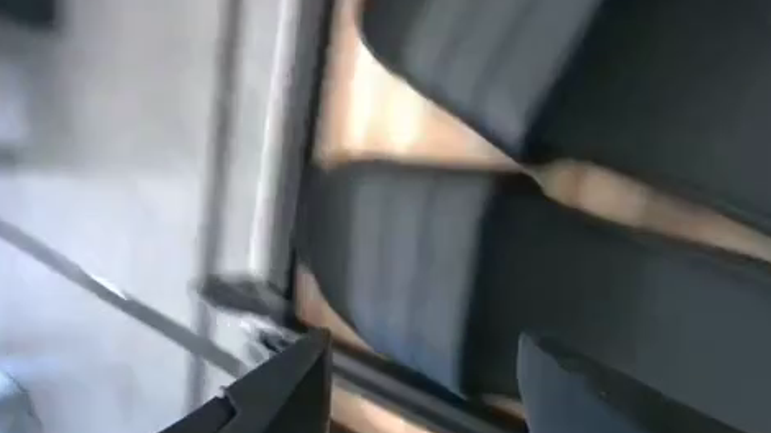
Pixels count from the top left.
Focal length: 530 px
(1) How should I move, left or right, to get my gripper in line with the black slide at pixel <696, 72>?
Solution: right
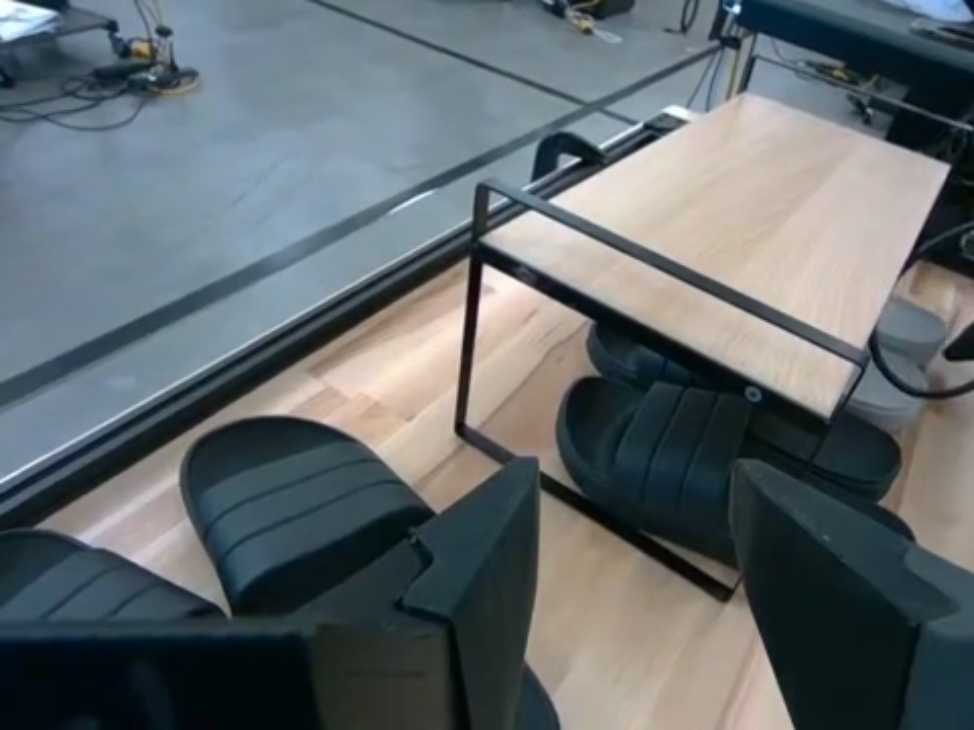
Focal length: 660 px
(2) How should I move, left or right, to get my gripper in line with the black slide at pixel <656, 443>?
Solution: right
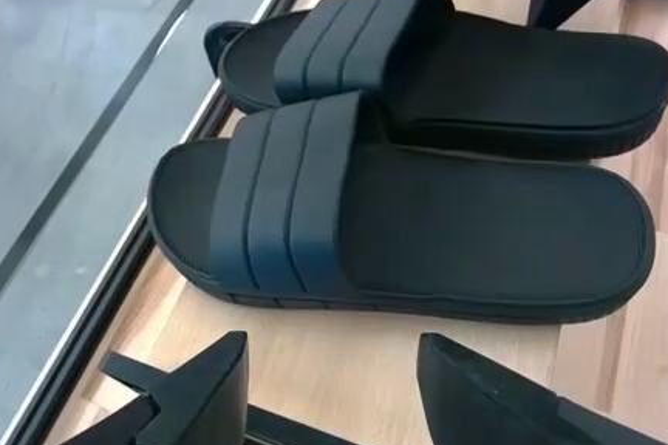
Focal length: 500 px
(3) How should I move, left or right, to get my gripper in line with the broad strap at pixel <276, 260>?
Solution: left
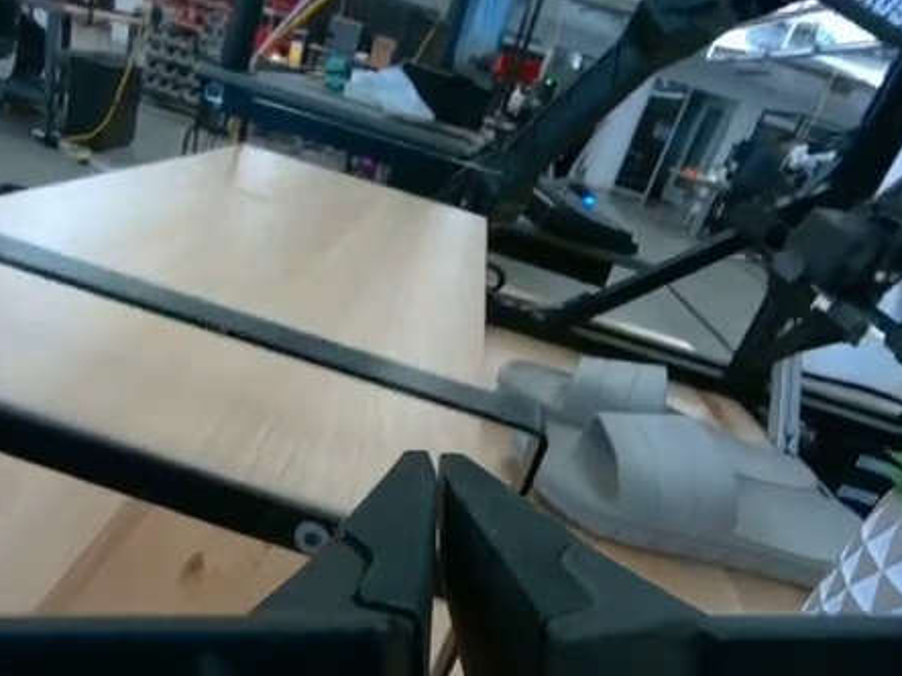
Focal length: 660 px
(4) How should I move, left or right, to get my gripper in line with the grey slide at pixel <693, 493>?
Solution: right
